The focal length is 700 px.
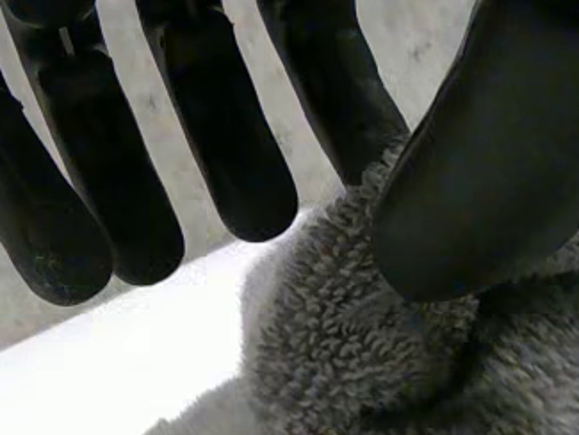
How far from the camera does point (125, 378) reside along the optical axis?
42.7cm

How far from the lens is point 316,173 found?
0.74 meters

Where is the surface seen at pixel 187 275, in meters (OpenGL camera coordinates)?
(-0.091, -0.052, -0.620)

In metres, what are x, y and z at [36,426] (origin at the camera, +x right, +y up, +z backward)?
(-0.150, -0.123, -0.397)

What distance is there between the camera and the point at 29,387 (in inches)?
18.35

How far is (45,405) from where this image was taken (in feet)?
1.40

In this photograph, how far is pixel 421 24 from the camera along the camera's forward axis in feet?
2.64

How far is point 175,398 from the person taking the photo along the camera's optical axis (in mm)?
373

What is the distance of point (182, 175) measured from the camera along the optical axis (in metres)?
0.67

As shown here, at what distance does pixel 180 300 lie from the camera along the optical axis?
55.4 cm

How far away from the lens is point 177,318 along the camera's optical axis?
0.51 m

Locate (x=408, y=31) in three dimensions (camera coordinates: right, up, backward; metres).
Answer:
(0.130, 0.202, -0.795)
